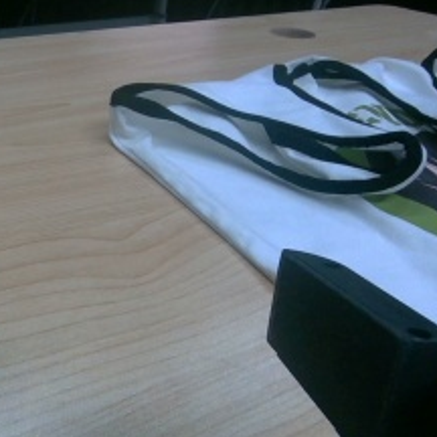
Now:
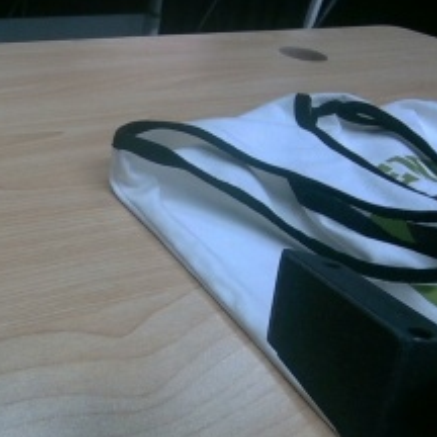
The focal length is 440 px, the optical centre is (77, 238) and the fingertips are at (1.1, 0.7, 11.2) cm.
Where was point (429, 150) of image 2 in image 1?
[390, 96]
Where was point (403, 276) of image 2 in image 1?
[353, 188]
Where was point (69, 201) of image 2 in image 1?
[76, 152]
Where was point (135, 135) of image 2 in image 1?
[131, 96]
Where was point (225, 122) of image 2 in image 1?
[211, 83]
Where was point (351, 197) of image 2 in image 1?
[315, 133]
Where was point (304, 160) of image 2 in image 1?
[279, 110]
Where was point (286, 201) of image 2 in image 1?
[260, 140]
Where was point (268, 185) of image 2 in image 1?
[245, 129]
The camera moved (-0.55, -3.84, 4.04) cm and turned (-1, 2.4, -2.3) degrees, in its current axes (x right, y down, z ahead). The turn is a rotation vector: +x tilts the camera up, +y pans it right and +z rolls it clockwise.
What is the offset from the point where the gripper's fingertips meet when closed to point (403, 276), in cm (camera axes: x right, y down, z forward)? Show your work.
Same point in image 1: (353, 188)
Lens distortion: small
Without the rotation = (353, 188) rotated by (1, -2.4, 2.3) degrees = (330, 192)
Shift in y = 192 - 276 = -84 px
Pixels from centre = 192 - 238 = -46 px
Depth = (focal length * move down - pixels from centre * move ahead) / shift = (440 * (-3.84) - (-46) * 4.04) / (-84) = (-1689.6 - (-185.84)) / (-84) = -1503.76 / (-84) = 17.9 cm
Right of the camera ≈ 13.5 cm
Down from the camera ≈ 1.6 cm
Offset = (right, down, depth) - fingertips = (13.5, 1.6, 17.9) - (1.1, 0.7, 11.2) = (12.4, 0.9, 6.7) cm
Would the fingertips close on that exact spot? no
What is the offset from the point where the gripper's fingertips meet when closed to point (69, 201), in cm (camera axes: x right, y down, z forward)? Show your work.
Same point in image 1: (76, 152)
Lens distortion: small
Without the rotation = (76, 152) rotated by (1, -2.4, 2.3) degrees = (61, 144)
Shift in y = 144 - 201 = -57 px
Pixels from centre = 144 - 238 = -94 px
Depth = (focal length * move down - pixels from centre * move ahead) / shift = (440 * (-3.84) - (-94) * 4.04) / (-57) = (-1689.6 - (-379.76)) / (-57) = -1309.84 / (-57) = 23.0 cm
Right of the camera = (x - centre x) * depth / focal length = (69 - 77) * 23.0 / 440 = -0.4 cm
Down from the camera = (y - centre y) * depth / focal length = (201 - 238) * 23.0 / 440 = -1.9 cm
Offset = (right, down, depth) - fingertips = (-0.4, -1.9, 23.0) - (1.1, 0.7, 11.2) = (-1.5, -2.6, 11.8) cm
Would the fingertips close on that exact spot? no
